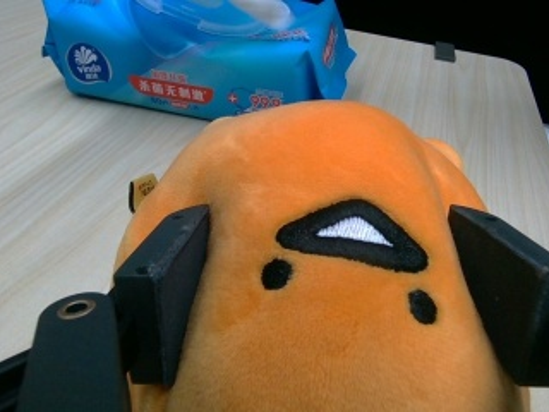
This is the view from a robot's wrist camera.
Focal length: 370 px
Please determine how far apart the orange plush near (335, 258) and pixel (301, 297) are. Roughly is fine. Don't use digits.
eleven millimetres

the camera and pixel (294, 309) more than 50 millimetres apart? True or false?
true

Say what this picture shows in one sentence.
A black gripper has its jaws on either side of an orange plush toy on a pale table, with a blue pack of wipes behind it.

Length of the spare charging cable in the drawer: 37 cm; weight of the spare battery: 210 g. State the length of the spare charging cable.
37 cm

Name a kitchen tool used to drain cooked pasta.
A colander

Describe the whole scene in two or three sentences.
An orange plush toy with small black eyes and a black-outlined mouth fills much of the view, with a black gripper jaw on each side of it. Behind it, a blue pack with Chinese writing and a Vinda logo lies on a light wood-grain table. The background beyond the table is dark.

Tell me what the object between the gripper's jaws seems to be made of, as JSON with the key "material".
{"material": "soft plush fabric"}

